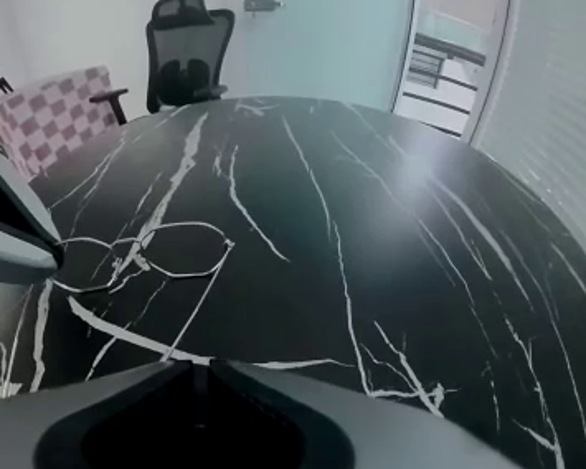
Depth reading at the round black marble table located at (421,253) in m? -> 0.221 meters
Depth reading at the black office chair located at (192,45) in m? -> 1.058 meters
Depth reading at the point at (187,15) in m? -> 0.963 meters
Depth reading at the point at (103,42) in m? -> 1.140 meters
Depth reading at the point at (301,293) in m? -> 0.171 meters
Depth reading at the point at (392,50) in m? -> 1.302 meters
